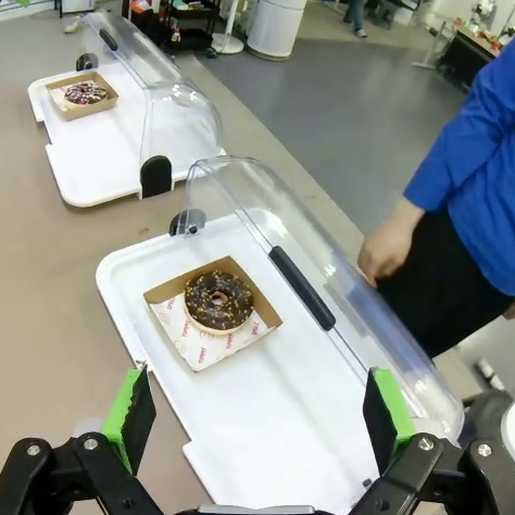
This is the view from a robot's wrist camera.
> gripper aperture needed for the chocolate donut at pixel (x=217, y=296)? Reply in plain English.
9.0 cm
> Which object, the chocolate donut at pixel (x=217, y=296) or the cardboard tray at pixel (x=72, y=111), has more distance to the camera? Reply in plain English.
I think the cardboard tray.
